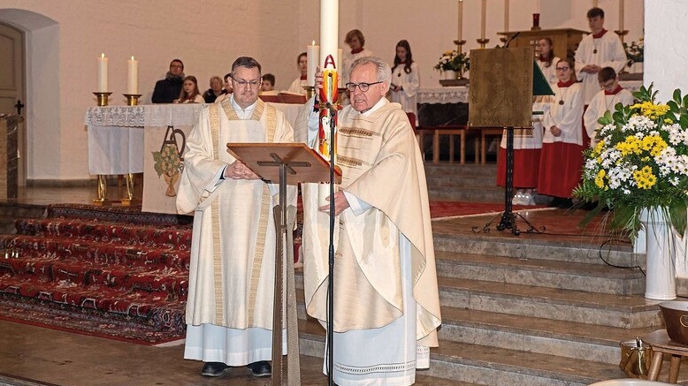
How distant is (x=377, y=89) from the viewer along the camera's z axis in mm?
5016

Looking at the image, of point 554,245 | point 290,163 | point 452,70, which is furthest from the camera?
point 452,70

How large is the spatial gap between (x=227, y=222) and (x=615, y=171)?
2.25m

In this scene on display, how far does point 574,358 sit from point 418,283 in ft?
3.51

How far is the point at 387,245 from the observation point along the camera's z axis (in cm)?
509

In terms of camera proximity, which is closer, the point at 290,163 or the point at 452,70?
the point at 290,163

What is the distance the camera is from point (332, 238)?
401cm

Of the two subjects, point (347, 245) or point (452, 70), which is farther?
point (452, 70)

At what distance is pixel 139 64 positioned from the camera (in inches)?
561

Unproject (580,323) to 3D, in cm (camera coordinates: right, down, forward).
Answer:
(140, 78, 579)

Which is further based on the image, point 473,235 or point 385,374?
point 473,235

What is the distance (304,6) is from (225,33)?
77.2 inches

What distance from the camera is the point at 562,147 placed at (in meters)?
10.0

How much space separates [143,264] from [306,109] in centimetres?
309

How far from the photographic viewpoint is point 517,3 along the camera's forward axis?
48.5 feet

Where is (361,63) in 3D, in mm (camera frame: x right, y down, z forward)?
(87, -658, 4941)

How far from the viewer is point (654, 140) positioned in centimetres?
554

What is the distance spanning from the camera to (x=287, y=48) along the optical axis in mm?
16698

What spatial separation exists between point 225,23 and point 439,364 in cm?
1090

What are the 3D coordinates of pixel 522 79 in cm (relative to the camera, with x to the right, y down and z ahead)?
(134, -85, 738)

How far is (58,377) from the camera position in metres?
5.44

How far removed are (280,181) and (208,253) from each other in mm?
1396

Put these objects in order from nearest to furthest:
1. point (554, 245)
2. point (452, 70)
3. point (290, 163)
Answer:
point (290, 163) → point (554, 245) → point (452, 70)
